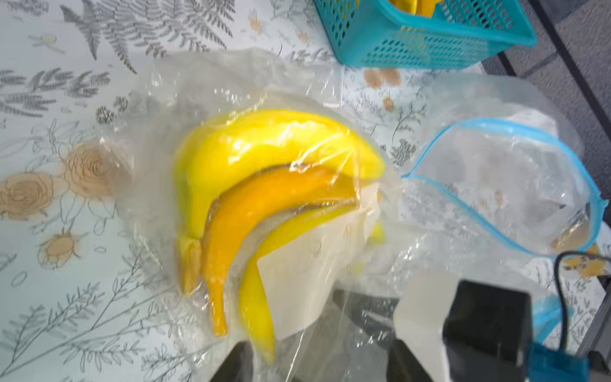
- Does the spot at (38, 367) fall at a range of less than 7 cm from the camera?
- No.
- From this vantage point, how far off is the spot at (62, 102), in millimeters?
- 214 mm.
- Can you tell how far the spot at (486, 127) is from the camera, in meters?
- 0.261 m.
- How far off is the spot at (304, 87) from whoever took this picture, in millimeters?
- 319 mm.
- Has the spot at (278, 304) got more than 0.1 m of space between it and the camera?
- Yes.
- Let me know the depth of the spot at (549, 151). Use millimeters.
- 257 mm.
